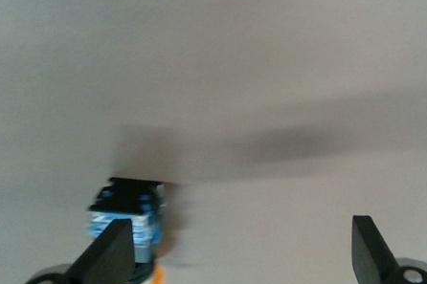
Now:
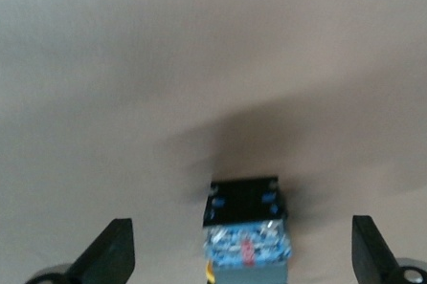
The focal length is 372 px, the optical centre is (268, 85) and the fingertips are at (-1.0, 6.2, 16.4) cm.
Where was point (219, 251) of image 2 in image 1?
[97, 229]
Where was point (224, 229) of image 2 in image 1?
[104, 214]
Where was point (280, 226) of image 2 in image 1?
[145, 220]
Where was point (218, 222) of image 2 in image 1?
[101, 209]
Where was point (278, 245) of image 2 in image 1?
[142, 233]
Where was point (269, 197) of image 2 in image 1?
[146, 197]
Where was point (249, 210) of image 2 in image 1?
[127, 205]
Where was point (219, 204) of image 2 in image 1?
[108, 195]
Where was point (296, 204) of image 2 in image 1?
[174, 204]
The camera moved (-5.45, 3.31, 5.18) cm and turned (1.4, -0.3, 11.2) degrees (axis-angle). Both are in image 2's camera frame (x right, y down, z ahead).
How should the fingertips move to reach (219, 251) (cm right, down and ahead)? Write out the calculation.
In image 1: (97, 229)
Lens distortion: small
With the camera's turn undone = (97, 229) rotated by (-1.4, 0.3, -11.2) degrees = (130, 270)
Disparity in x = 130 − 219 = -89 px
Pixels from centre = 130 − 268 = -138 px
Depth = (focal length × move right − pixels from centre × move ahead) ÷ disparity = (372 × (-5.45) − (-138) × 5.18) ÷ (-89) = (-2027.4 − (-714.84)) ÷ (-89) = -1312.56 ÷ (-89) = 14.7 cm
Right of the camera = (x − centre x) × depth ÷ focal length = (219 − 268) × 14.7 ÷ 372 = -1.9 cm
Down from the camera = (y − centre y) × depth ÷ focal length = (251 − 85) × 14.7 ÷ 372 = 6.6 cm
From the fingertips = (right, down, depth) − fingertips = (-1.9, 6.6, 14.7) − (-1.0, 6.2, 16.4) = (-0.9, 0.4, -1.7) cm
If I closed now, would that point be between the fingertips? yes
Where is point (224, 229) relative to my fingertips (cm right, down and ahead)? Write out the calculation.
In image 1: (104, 214)
Lens distortion: small
With the camera's turn undone = (104, 214) rotated by (-1.4, 0.3, -11.2) degrees = (134, 253)
Disparity in x = 134 − 224 = -90 px
Pixels from centre = 134 − 268 = -134 px
Depth = (focal length × move right − pixels from centre × move ahead) ÷ disparity = (372 × (-5.45) − (-134) × 5.18) ÷ (-90) = (-2027.4 − (-694.12)) ÷ (-90) = -1333.28 ÷ (-90) = 14.8 cm
Right of the camera = (x − centre x) × depth ÷ focal length = (224 − 268) × 14.8 ÷ 372 = -1.8 cm
Down from the camera = (y − centre y) × depth ÷ focal length = (229 − 85) × 14.8 ÷ 372 = 5.7 cm
From the fingertips = (right, down, depth) − fingertips = (-1.8, 5.7, 14.8) − (-1.0, 6.2, 16.4) = (-0.8, -0.5, -1.6) cm
If I closed now, would that point be between the fingertips? yes
